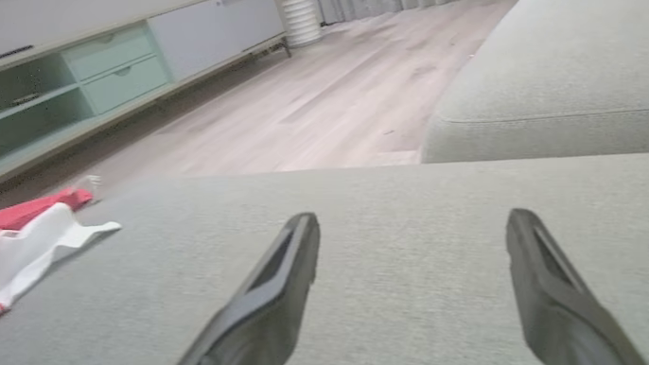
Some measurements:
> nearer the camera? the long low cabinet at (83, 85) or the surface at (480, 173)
The surface at (480, 173) is nearer.
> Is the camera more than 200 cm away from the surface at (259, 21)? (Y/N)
Y
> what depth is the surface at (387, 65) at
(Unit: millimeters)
The surface at (387, 65) sits about 2325 mm away.
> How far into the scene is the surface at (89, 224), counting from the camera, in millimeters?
I'd estimate 513 mm.
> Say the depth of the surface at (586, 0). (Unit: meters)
Somewhere near 0.777 m.
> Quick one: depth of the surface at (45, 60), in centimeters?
Maybe 213.1 cm.
